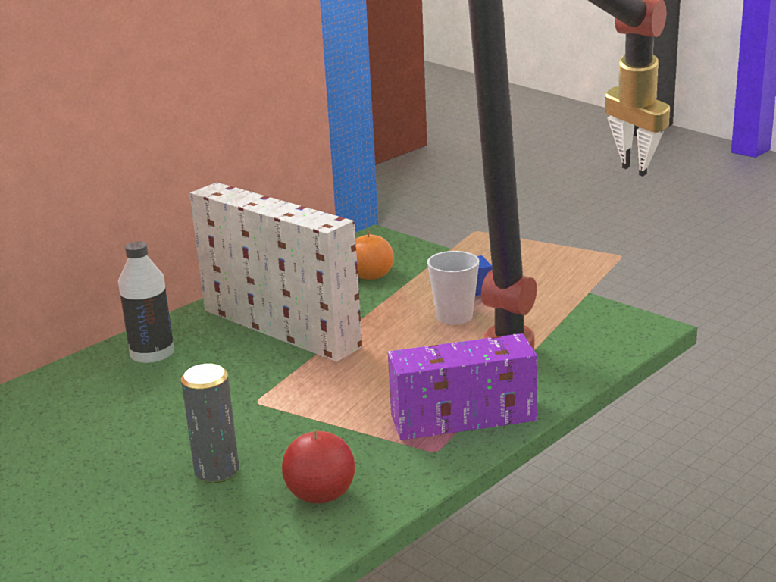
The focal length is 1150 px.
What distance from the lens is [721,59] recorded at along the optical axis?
4435 millimetres

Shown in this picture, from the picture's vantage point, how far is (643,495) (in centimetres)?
242.7

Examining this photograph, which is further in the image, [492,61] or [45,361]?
[45,361]

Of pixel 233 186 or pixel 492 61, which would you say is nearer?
pixel 492 61

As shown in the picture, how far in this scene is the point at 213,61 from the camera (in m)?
1.84

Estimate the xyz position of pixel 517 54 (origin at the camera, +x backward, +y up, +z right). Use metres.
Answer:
(-5.336, 1.101, 0.604)

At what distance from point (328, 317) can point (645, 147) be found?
0.58 m

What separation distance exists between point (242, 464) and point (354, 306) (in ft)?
1.03

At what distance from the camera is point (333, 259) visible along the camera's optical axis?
1534 mm

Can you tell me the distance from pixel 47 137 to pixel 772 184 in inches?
119.02

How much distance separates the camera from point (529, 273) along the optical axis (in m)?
1.83

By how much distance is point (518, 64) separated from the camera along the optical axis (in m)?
5.35

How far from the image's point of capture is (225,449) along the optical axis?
132.6 centimetres

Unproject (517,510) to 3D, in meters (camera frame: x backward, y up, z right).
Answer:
(-2.400, -0.459, 0.270)

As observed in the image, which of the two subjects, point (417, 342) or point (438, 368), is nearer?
point (438, 368)

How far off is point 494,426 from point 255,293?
1.423 feet

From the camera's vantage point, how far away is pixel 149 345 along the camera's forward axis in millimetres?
1610

